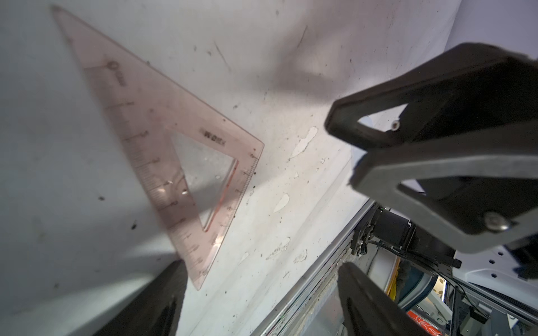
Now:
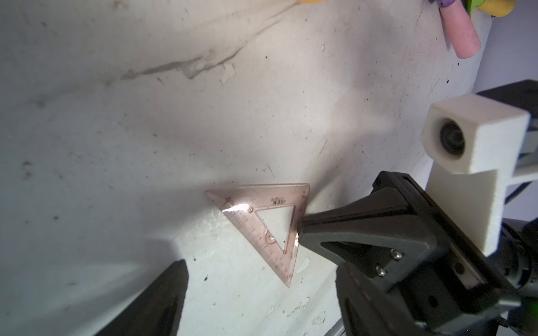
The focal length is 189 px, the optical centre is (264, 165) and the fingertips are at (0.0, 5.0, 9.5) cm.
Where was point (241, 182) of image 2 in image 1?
[164, 67]
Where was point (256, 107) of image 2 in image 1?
out of view
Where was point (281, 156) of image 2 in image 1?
[237, 32]
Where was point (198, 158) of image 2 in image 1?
out of view
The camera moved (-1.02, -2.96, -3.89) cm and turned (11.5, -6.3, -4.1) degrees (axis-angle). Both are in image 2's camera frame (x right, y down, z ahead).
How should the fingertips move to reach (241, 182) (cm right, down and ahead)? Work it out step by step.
Same point in image 1: (164, 67)
Lens distortion: small
Corrected for the turn = (164, 67) rotated by (-11.5, 6.3, 4.1) degrees = (201, 109)
Parallax in y = 109 − 182 = -73 px
Pixels from centre = 109 − 165 = -56 px
Depth = (focal length × move down − pixels from centre × move ahead) / parallax = (189 × (-2.96) − (-56) × (-3.89)) / (-73) = (-559.44 − 217.84) / (-73) = -777.28 / (-73) = 10.6 cm
Right of the camera = (x − centre x) × depth / focal length = (241 − 264) × 10.6 / 189 = -1.3 cm
Down from the camera = (y − centre y) × depth / focal length = (182 − 165) × 10.6 / 189 = 1.0 cm
Offset = (right, down, depth) − fingertips = (-1.3, 1.0, 10.6) − (0.0, 5.0, 9.5) = (-1.3, -4.0, 1.1) cm
If I closed now, would that point be between the fingertips? no
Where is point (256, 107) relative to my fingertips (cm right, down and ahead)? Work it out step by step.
Same point in image 1: out of view, so can't triangulate
Estimated depth ≈ 10.8 cm
Right of the camera ≈ -0.5 cm
Down from the camera ≈ -3.1 cm
Offset = (right, down, depth) − fingertips = (-0.5, -3.1, 10.8) − (0.0, 5.0, 9.5) = (-0.5, -8.1, 1.3) cm
If I closed now, would that point be between the fingertips? no
